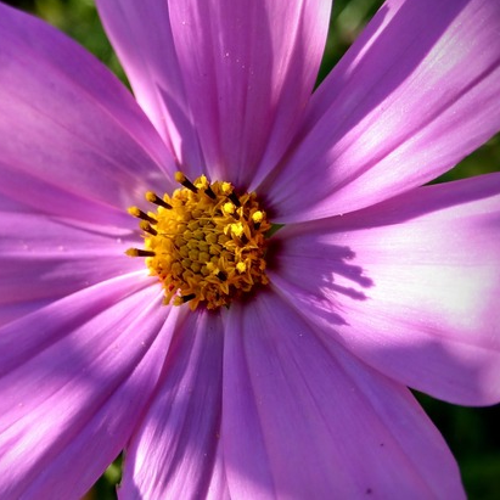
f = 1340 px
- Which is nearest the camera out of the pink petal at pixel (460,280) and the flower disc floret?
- Comparing the pink petal at pixel (460,280) with the flower disc floret, the nearer to the camera is the pink petal.
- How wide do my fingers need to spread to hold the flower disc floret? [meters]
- Measured across, the flower disc floret comes to 0.015 m.
